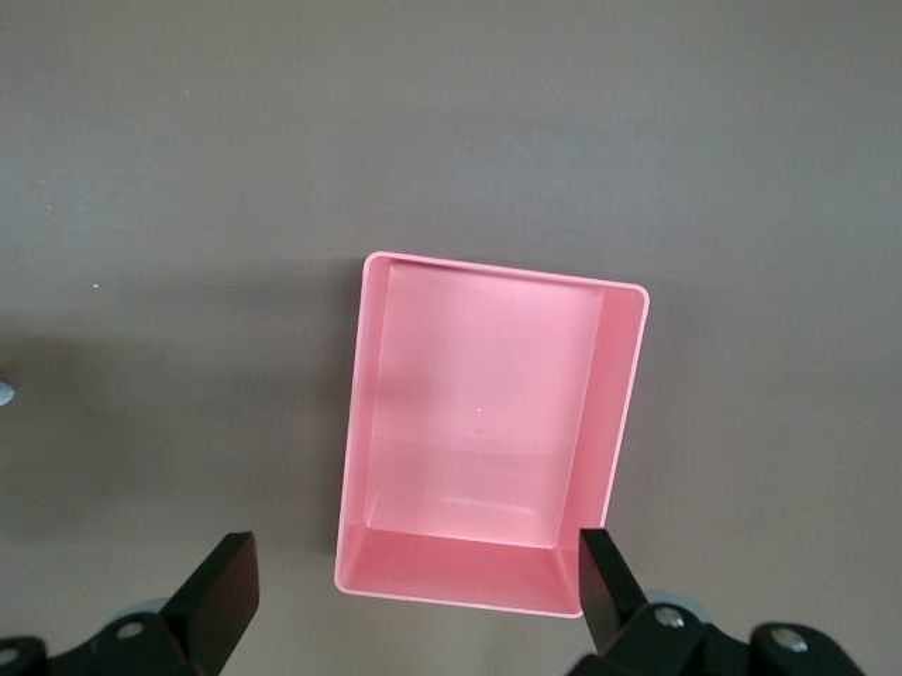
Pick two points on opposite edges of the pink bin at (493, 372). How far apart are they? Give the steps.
True span ≈ 32.6 cm
Edges: (466, 604), (508, 269)
Apparent span = √((508 - 466)² + (604 - 269)²) = 338 px
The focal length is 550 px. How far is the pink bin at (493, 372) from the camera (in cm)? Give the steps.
Depth = focal length × true span / apparent span = 550 × 32.6 / 338 = 53.0 cm
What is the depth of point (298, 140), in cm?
52.2
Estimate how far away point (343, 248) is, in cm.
54.3
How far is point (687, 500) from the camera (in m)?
0.597
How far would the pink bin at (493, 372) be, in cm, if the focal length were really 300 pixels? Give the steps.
Depth = focal length × true span / apparent span = 300 × 32.6 / 338 = 28.9 cm
